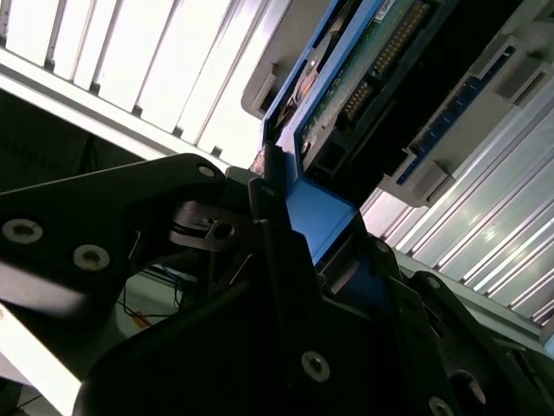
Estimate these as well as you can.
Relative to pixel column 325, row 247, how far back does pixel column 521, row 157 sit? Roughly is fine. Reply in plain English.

Depth difference is 9 inches.

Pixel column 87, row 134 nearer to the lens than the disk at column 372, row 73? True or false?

False.

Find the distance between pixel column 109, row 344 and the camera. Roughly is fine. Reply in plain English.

I'd estimate 3 inches.

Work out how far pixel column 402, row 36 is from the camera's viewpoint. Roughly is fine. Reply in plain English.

That's 4 inches.

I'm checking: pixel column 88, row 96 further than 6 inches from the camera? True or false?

True.

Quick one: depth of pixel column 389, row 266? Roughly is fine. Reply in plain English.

5 inches from the camera.

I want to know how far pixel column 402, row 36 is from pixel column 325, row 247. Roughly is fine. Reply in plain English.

Looks like 3 inches.

